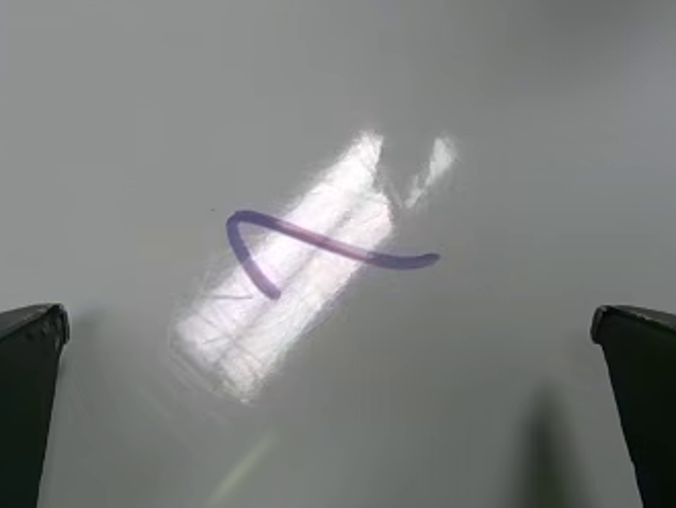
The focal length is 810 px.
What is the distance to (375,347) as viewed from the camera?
0.379 feet

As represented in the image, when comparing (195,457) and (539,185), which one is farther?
(539,185)

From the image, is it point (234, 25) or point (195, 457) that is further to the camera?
point (234, 25)

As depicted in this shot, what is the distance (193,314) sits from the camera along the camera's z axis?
11.3 cm

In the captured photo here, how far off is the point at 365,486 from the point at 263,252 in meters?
0.04

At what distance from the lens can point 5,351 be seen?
7.9 cm

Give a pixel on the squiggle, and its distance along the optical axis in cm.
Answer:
(324, 242), 12.1 cm

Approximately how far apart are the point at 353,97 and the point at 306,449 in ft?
0.19

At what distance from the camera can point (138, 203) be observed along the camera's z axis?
0.387ft

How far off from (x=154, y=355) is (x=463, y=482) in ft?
0.15

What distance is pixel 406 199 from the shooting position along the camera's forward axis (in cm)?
12.6

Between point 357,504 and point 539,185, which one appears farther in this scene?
point 539,185

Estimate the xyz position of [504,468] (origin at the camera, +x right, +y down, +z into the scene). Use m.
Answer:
(0.022, 0.029, 0.110)

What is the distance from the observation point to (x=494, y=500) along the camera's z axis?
10.8 centimetres

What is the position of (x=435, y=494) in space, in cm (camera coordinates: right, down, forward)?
(1.3, 3.2, 10.7)

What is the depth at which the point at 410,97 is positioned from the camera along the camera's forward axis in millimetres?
135

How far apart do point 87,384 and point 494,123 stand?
76 millimetres

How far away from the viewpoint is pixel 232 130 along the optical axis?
0.13 m
